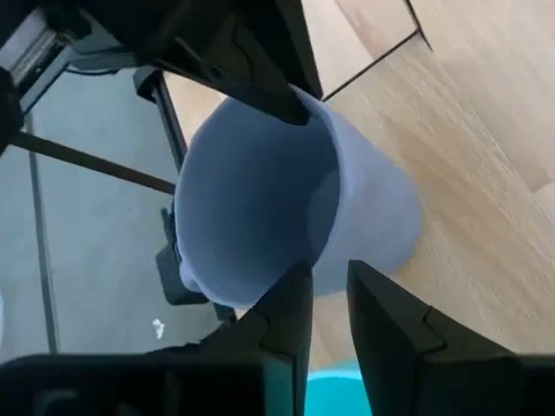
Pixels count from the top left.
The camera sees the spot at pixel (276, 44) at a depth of 13.1 cm.
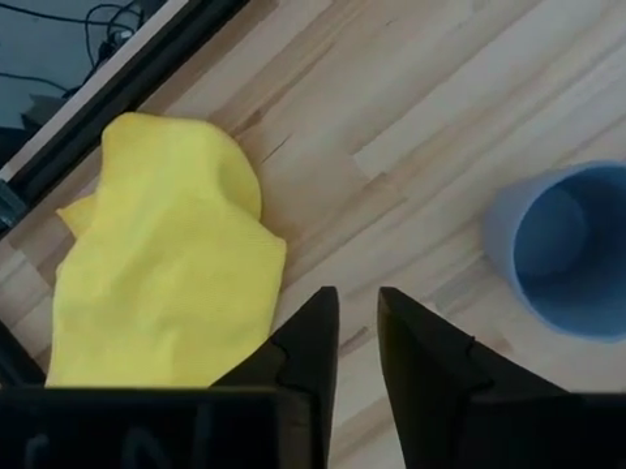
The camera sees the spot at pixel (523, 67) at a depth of 28.3 cm.
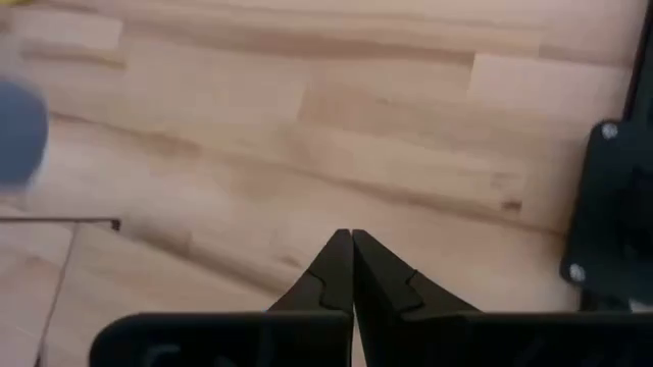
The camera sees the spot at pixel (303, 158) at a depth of 33.4 cm.
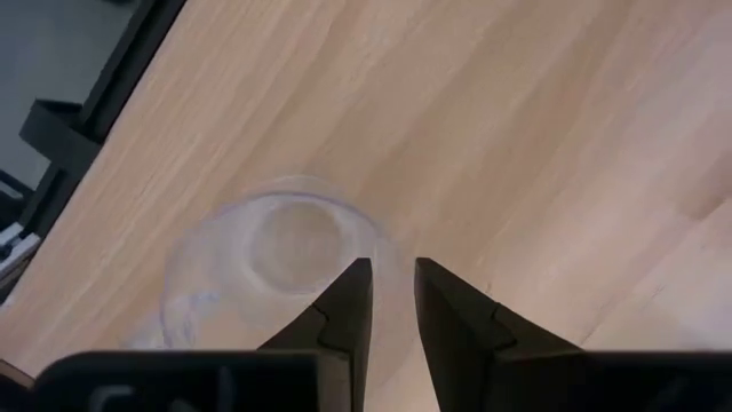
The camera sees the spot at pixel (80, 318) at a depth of 21.8 cm.
